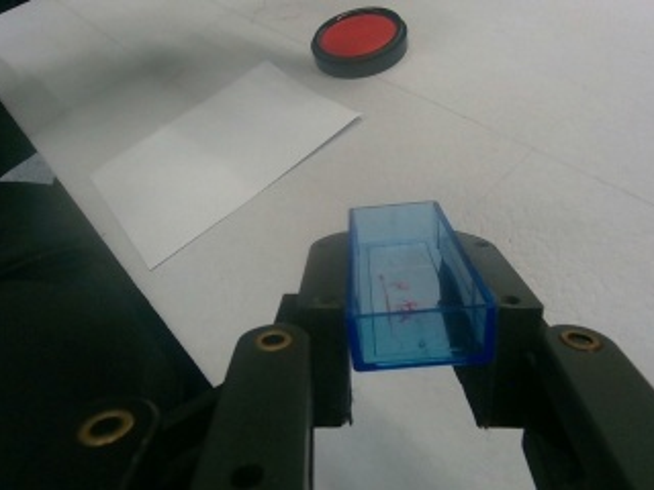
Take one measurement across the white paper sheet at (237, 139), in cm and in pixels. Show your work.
Actual size ≈ 14.6 cm
Opposite edges: (121, 222), (306, 90)
Size in the image = √((306 - 121)² + (222 - 90)²) = 227 px
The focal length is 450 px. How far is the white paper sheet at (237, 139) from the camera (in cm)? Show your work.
Distance from the camera = focal length × actual size / size in the image = 450 × 14.6 / 227 = 28.9 cm
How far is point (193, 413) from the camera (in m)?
0.065
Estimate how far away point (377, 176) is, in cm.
24.9
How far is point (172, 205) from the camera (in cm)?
26.4
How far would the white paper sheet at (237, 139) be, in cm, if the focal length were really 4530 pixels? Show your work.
Distance from the camera = focal length × actual size / size in the image = 4530 × 14.6 / 227 = 291.4 cm
